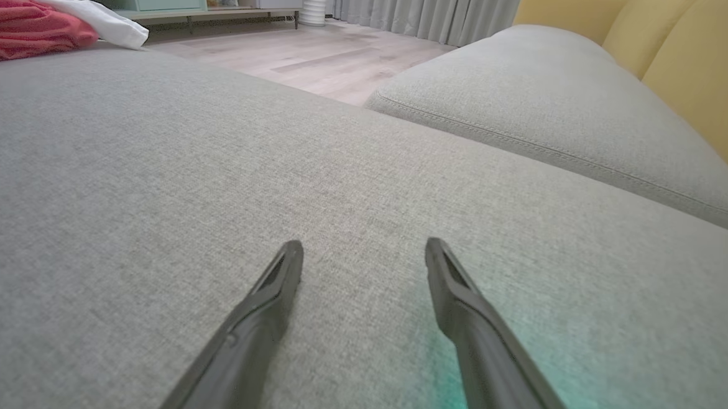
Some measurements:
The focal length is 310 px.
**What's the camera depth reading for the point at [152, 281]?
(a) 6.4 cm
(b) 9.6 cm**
b

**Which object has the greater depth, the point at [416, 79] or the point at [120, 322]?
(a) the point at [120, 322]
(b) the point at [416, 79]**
b

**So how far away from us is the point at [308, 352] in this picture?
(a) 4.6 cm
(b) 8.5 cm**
b

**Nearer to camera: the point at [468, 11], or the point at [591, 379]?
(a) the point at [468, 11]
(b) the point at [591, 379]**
b

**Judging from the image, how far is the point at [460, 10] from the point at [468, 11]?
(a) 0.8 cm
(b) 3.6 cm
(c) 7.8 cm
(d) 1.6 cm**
c

